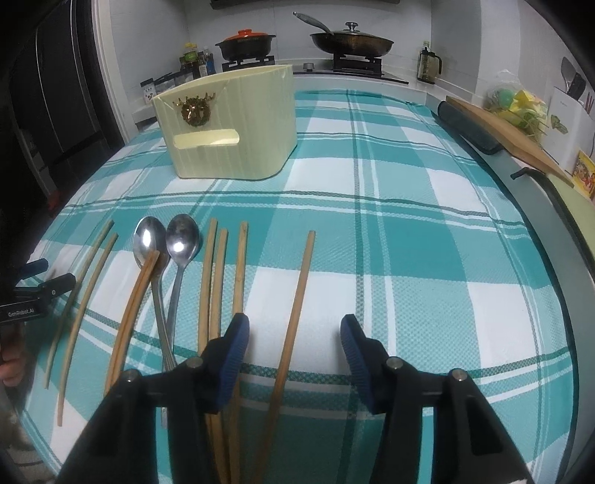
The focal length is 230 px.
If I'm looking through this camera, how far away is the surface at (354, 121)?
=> 0.369m.
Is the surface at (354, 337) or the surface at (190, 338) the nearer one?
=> The surface at (354, 337).
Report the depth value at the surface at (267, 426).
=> 0.106m.
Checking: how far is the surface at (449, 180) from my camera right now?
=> 0.243m.
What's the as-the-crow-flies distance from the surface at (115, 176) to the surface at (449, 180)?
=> 0.574m.
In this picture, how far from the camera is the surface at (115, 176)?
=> 0.332m.
